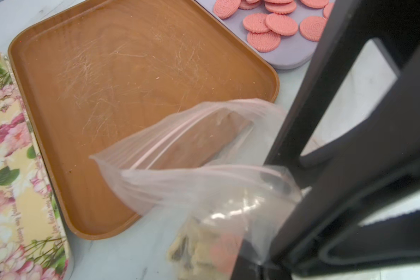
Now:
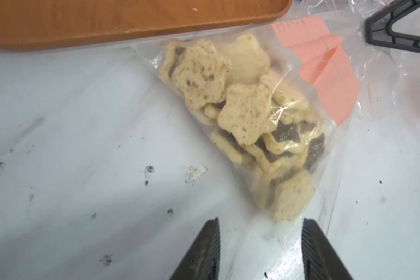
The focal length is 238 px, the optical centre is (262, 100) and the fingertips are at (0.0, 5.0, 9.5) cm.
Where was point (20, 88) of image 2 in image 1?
[130, 253]
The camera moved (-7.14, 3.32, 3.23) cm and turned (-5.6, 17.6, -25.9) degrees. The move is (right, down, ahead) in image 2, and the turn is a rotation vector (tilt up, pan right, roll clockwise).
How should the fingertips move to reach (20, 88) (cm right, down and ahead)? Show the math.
Same point in image 1: (130, 253)
Lens distortion: small, but non-square pixels can throw off triangulation
Estimated depth ≈ 11.4 cm
Right of the camera = (x - centre x) × depth / focal length = (20 - 262) × 11.4 / 238 = -11.6 cm
Down from the camera = (y - centre y) × depth / focal length = (88 - 100) × 11.4 / 238 = -0.6 cm
From the fingertips = (right, down, depth) - fingertips = (-11.6, -0.6, 11.4) - (0.0, 5.0, 9.5) = (-11.6, -5.6, 1.9) cm
Between the fingers? no
